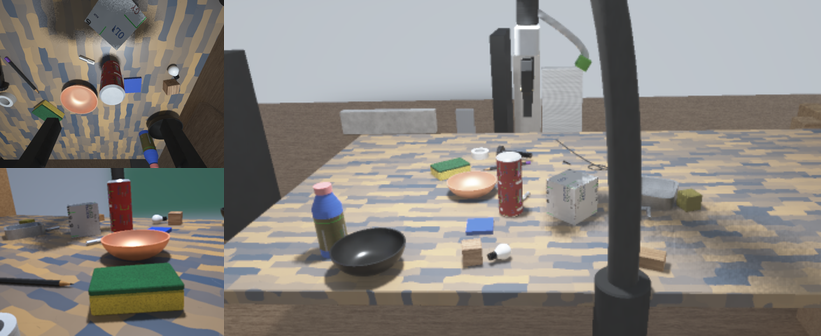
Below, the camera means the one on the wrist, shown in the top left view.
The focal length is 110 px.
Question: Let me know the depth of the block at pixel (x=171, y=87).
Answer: 33.8 centimetres.

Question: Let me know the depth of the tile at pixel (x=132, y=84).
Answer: 36.1 centimetres.

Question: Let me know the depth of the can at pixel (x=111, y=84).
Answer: 21.4 centimetres.

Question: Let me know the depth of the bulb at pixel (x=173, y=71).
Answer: 31.9 centimetres.

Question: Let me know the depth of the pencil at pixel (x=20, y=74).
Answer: 33.0 centimetres.

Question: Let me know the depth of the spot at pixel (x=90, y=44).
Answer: 29.7 centimetres.

